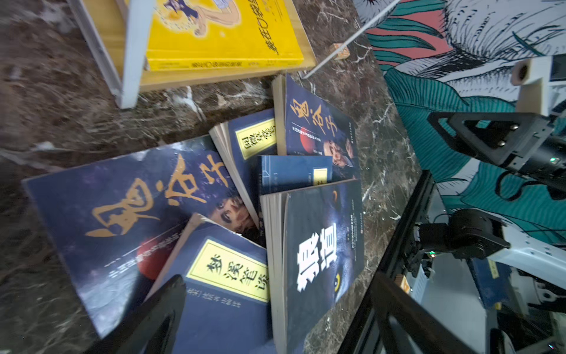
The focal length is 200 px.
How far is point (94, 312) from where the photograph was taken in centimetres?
13.5

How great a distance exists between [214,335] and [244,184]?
129mm

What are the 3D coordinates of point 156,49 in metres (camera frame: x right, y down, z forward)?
(-0.101, -0.095, 0.167)

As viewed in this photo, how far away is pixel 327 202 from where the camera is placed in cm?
25.1

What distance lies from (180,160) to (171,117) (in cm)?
5.4

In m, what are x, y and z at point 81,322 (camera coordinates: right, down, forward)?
(-0.142, 0.103, 0.144)

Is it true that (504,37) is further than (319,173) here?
Yes

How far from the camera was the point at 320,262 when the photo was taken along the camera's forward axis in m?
0.237

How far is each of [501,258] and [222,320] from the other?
52.1 cm

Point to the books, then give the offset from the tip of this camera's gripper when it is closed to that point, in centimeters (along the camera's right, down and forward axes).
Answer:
[138,199], offset (-11.1, -2.9, 6.6)

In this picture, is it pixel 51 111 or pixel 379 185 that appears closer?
pixel 51 111

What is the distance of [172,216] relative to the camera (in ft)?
0.585

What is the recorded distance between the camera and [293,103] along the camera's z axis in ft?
0.953

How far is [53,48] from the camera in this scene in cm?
16.7

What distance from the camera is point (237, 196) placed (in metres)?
0.223

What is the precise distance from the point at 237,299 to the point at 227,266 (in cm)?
3.4

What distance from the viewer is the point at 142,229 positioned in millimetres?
161

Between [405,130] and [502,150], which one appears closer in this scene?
[502,150]
